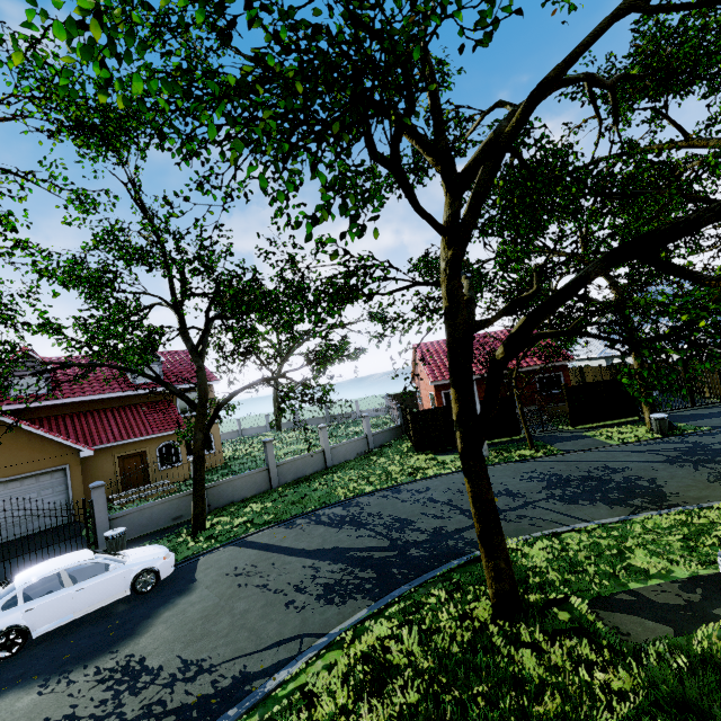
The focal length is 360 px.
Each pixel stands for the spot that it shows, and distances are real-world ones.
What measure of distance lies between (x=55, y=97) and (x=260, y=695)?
47.6ft

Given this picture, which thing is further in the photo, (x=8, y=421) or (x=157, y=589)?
(x=8, y=421)

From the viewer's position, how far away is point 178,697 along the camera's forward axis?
20.3 ft

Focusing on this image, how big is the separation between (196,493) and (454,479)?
10503 millimetres

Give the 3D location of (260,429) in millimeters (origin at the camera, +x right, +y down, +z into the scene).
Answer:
(-12489, 8678, 45156)

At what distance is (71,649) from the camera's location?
26.3 ft

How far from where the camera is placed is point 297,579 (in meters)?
9.41

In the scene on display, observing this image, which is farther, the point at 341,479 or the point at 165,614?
the point at 341,479

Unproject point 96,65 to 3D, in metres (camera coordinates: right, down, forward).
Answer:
(-2.53, -2.82, 3.45)

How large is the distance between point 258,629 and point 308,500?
8045 mm

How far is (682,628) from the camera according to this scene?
19.2ft

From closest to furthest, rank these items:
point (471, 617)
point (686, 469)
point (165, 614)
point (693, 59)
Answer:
1. point (471, 617)
2. point (165, 614)
3. point (693, 59)
4. point (686, 469)

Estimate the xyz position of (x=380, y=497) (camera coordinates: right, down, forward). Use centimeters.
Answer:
(81, 564, 1484)

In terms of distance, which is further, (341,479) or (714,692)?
(341,479)

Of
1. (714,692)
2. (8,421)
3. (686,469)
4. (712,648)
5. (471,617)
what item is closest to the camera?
(714,692)

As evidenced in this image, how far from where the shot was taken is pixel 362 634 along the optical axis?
7.05 meters

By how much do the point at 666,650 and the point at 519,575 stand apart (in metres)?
2.83

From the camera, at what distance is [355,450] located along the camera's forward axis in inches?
910

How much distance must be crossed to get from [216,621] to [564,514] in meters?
9.74

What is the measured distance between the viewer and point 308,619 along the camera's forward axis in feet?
25.4

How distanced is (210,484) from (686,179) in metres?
19.2

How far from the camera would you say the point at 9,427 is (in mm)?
12141

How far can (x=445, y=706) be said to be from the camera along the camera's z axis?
4.85 metres
